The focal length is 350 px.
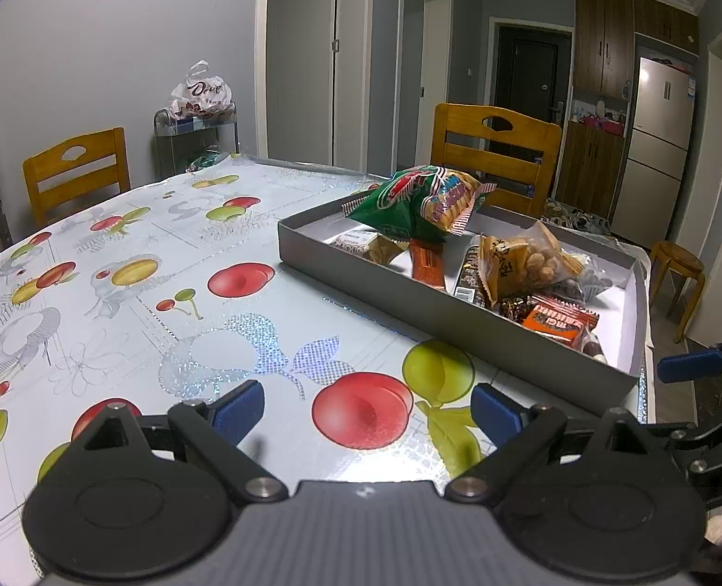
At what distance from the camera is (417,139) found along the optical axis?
3256 mm

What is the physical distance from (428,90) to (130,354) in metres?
3.544

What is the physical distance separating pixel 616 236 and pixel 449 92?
6.939ft

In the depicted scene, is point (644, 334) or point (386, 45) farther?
point (386, 45)

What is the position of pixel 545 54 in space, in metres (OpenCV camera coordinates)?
(2.006, -2.634, 2.741)

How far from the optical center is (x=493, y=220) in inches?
14.09

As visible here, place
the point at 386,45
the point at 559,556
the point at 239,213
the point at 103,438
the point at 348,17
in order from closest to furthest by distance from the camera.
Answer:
the point at 559,556 < the point at 103,438 < the point at 239,213 < the point at 348,17 < the point at 386,45

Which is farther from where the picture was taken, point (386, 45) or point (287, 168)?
point (386, 45)

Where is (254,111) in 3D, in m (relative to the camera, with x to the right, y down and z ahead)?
(-0.553, -0.940, 1.566)

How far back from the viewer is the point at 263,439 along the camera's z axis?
160 mm

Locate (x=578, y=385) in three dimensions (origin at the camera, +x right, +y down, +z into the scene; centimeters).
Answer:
(12.5, 5.3, 16.7)

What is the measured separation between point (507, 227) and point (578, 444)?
31.1 centimetres

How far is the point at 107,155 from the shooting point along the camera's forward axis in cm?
94.9

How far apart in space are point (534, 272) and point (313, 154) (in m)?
2.599

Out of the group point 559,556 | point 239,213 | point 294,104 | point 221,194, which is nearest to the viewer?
point 559,556

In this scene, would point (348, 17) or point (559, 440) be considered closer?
point (559, 440)

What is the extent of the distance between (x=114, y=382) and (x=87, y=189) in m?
1.204

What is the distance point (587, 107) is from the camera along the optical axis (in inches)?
100.98

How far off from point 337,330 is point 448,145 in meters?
1.008

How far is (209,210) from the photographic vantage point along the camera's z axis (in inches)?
17.57

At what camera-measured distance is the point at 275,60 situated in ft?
7.438

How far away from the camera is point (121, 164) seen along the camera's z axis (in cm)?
99.7

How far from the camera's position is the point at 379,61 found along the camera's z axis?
2085mm
